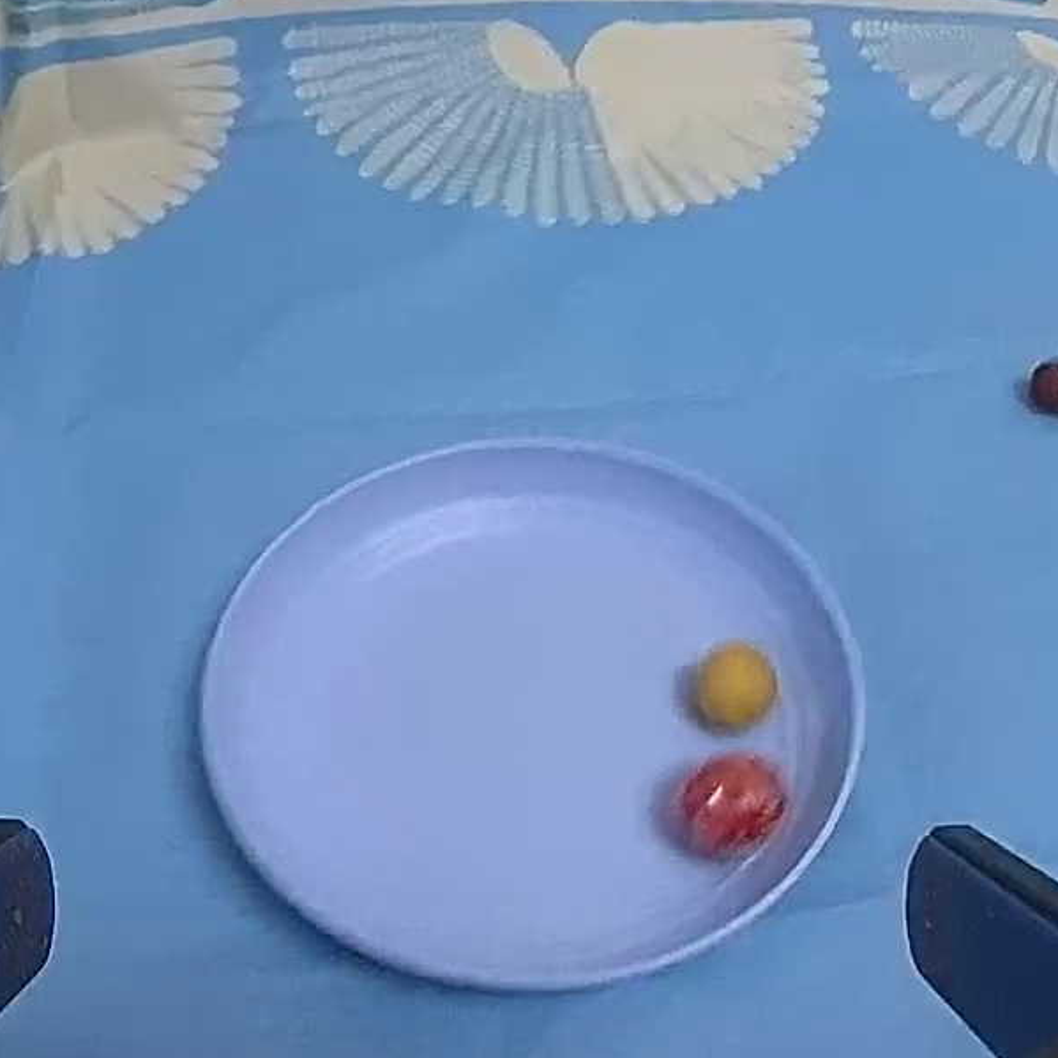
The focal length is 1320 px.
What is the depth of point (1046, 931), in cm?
10.4
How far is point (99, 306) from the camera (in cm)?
54.8
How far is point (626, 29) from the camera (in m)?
0.651
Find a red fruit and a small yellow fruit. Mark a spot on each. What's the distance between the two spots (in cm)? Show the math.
Red fruit: at (728, 801), depth: about 36.3 cm
Small yellow fruit: at (739, 689), depth: about 39.6 cm
Gap across the image: about 2.9 cm
Depth gap = 39.6 - 36.3 = 3.3 cm
Total distance = sqrt(gap across the image^2 + depth gap^2) = sqrt(2.9^2 + 3.3^2) = 4.4 cm
